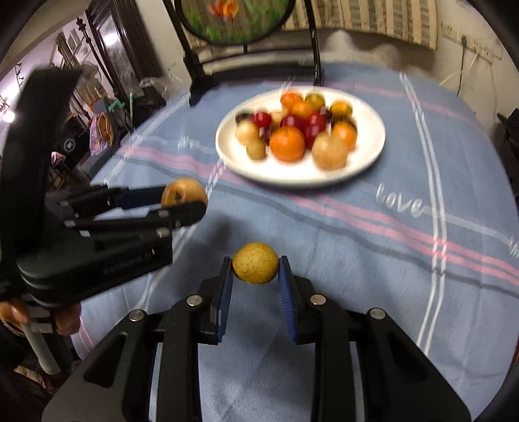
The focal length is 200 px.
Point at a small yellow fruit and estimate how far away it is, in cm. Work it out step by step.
Position in the image: (255, 264)
Edge pixels: (232, 263), (278, 263)
Span in pixels = 278 - 232 = 46 px
Physical span ~ 2.7 cm
Distance from the camera = focal length * physical span / span in pixels = 200 * 2.7 / 46 = 11.7 cm
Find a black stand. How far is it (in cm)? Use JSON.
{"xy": [202, 82], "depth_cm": 48.7}
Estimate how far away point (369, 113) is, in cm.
25.4
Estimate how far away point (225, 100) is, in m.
0.43
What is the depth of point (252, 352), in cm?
15.2
